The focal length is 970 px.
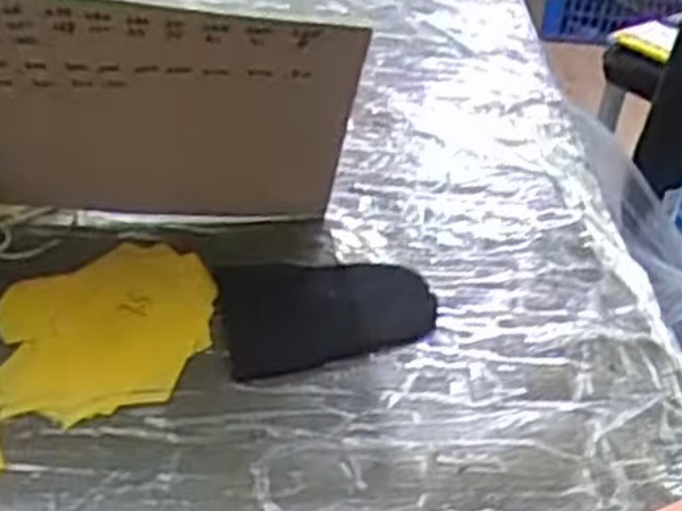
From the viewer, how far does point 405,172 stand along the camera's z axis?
2.332ft

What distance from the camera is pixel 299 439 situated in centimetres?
49.1

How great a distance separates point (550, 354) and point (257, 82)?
0.22 m

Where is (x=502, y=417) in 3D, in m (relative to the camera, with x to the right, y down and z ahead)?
(0.085, 0.085, 0.503)

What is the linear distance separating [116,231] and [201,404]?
162 mm

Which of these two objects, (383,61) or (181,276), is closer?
(181,276)

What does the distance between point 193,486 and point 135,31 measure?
0.22m

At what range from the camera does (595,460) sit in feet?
1.57

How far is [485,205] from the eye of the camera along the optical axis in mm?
669

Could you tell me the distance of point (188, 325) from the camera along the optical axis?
0.56 m

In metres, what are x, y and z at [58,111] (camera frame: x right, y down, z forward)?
(-0.152, -0.078, 0.552)

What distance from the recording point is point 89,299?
1.840 feet

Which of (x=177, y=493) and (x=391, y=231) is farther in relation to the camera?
(x=391, y=231)

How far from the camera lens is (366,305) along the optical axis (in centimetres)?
57.6

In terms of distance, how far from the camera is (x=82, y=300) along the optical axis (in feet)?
1.84

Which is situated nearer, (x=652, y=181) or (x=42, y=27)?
(x=42, y=27)

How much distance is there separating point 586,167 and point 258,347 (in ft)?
1.01

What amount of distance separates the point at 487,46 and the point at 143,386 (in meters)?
0.53

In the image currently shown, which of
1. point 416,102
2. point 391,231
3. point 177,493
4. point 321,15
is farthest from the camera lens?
point 321,15

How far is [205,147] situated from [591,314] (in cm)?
25.6

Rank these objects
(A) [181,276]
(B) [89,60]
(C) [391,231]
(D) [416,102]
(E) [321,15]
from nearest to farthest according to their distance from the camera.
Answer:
(B) [89,60], (A) [181,276], (C) [391,231], (D) [416,102], (E) [321,15]

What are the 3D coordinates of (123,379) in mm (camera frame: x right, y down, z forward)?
(-111, 64, 514)

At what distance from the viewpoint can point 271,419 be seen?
50.1 cm
